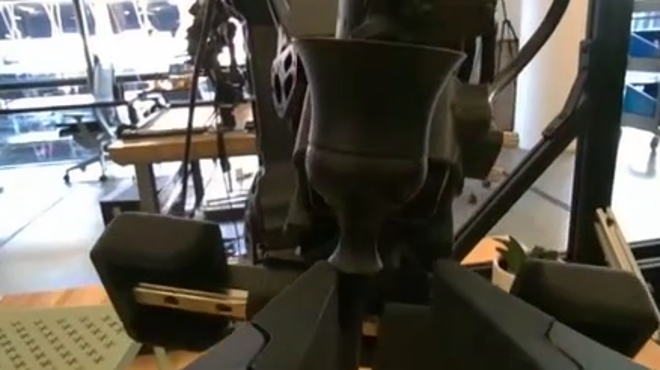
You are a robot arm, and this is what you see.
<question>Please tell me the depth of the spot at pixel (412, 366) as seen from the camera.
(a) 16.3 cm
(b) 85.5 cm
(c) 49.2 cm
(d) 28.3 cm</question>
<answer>(a)</answer>
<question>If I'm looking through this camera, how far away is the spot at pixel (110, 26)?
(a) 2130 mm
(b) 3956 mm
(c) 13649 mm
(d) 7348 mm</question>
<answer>(b)</answer>
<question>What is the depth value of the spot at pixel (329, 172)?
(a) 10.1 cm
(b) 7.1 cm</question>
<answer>(a)</answer>
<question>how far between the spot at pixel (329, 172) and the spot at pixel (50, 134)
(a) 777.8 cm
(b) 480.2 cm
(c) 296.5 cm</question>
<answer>(b)</answer>
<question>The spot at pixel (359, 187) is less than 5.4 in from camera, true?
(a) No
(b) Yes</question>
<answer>(b)</answer>
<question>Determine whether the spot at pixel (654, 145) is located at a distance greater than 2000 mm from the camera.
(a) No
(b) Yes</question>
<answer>(b)</answer>
